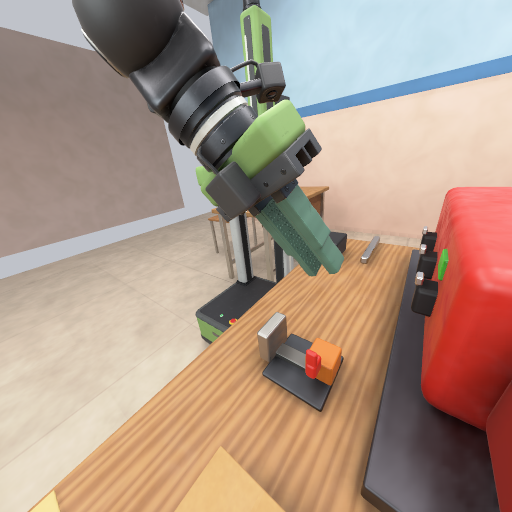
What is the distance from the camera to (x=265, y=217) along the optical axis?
0.699 feet

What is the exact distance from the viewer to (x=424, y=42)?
198.3 cm

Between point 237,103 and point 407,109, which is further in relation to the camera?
point 407,109

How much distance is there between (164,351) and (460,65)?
11.471 ft

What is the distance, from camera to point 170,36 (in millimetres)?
148

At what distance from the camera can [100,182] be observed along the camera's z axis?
14.752 ft

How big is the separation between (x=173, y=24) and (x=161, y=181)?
6.192 meters

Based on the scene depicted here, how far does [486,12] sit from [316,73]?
146.8 cm

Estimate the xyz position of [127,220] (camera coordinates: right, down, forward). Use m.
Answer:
(-3.125, -0.863, 5.055)

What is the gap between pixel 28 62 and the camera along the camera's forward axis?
3437 mm

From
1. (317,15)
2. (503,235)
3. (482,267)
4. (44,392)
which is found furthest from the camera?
(317,15)

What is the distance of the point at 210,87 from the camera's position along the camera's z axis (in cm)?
14.5

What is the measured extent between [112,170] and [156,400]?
5.661 m

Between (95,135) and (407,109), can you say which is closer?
(407,109)

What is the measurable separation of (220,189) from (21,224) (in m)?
5.482

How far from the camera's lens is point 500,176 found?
2025 millimetres

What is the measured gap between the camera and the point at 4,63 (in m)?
3.255

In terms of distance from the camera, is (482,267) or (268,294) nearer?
(482,267)

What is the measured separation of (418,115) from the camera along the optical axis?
7.212 feet

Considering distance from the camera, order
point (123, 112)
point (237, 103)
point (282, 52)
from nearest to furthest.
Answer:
1. point (237, 103)
2. point (282, 52)
3. point (123, 112)

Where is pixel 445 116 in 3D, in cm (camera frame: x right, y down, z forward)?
(190.3, -140.1, 208.7)

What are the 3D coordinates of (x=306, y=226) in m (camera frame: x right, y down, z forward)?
(0.047, -0.027, 0.192)

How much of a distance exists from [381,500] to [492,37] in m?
3.203
